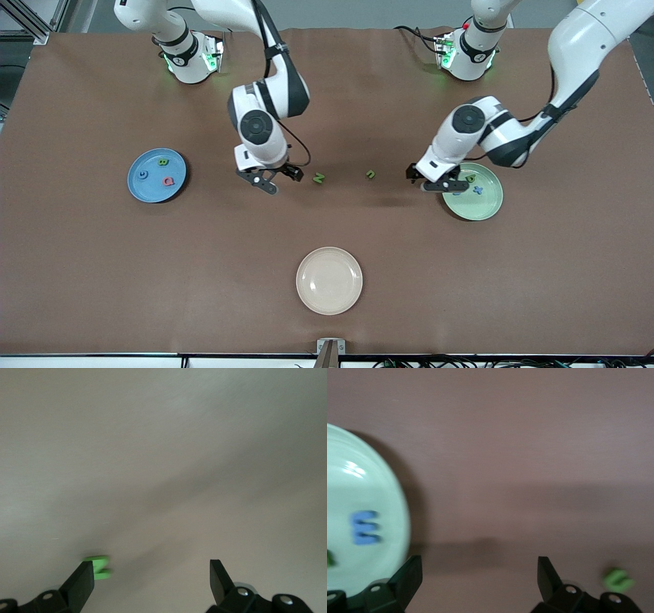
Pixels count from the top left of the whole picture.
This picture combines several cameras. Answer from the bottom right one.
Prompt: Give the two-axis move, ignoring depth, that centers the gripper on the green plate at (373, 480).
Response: left: 11.6 centimeters; up: 7.1 centimeters

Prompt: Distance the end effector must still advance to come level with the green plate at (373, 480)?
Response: 5.1 centimeters

